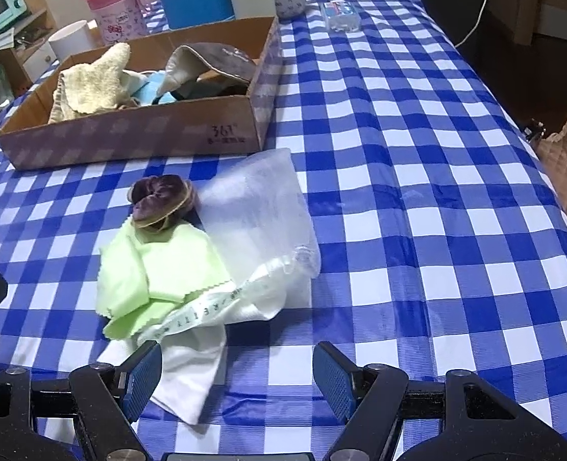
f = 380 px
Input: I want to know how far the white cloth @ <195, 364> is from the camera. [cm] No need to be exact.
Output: 22
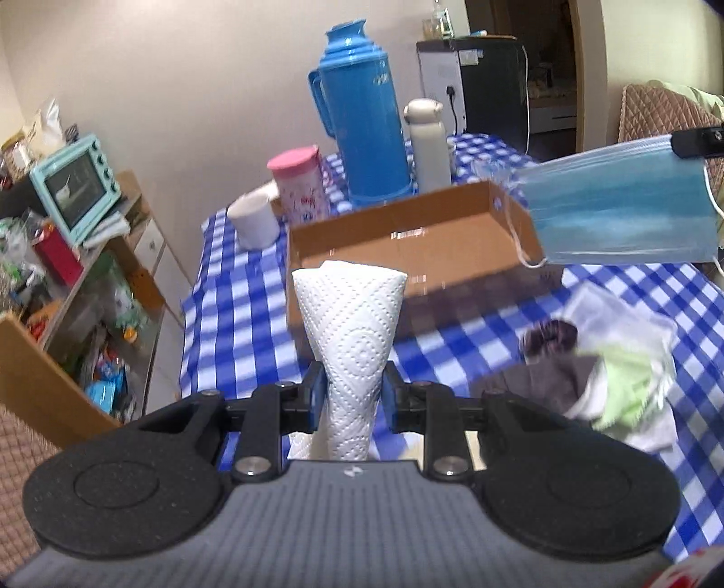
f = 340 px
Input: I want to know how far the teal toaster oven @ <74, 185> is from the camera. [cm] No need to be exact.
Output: 81
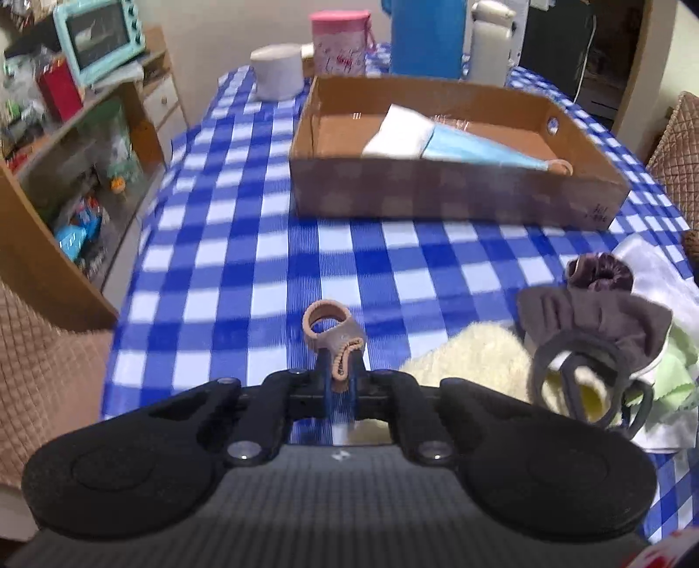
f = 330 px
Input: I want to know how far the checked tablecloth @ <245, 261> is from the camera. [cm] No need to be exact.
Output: 26
